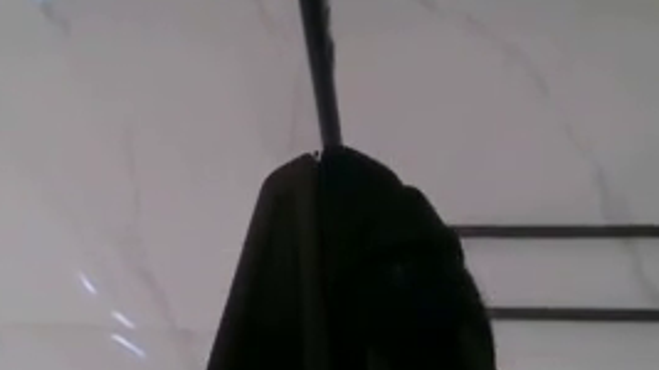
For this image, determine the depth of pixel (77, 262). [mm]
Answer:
1331
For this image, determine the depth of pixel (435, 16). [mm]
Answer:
1582
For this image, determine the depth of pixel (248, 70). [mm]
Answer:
1541
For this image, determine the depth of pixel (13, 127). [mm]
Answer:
1505
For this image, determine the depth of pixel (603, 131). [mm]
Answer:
1409
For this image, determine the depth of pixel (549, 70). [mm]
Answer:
1490
